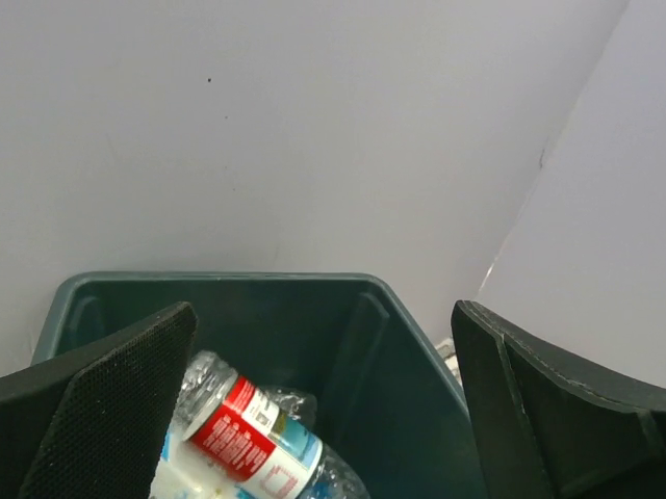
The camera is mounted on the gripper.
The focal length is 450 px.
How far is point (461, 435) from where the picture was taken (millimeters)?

Measured from the camera, point (461, 435) is 308 millimeters away.

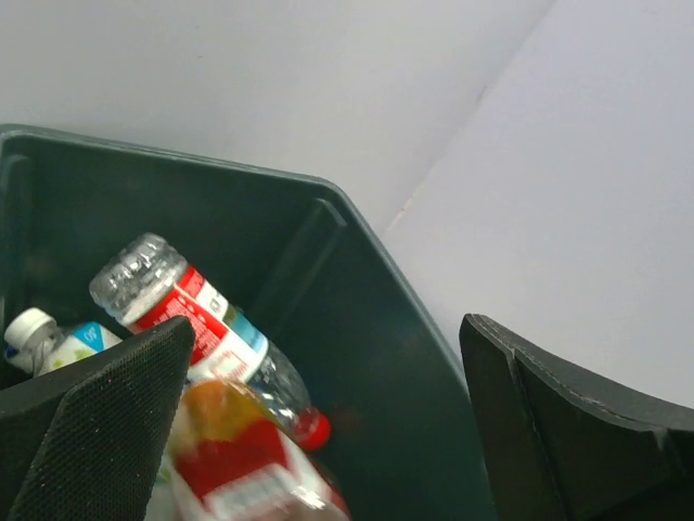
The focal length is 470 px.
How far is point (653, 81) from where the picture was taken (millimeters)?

Measured from the camera, point (653, 81) is 673 millimeters away.

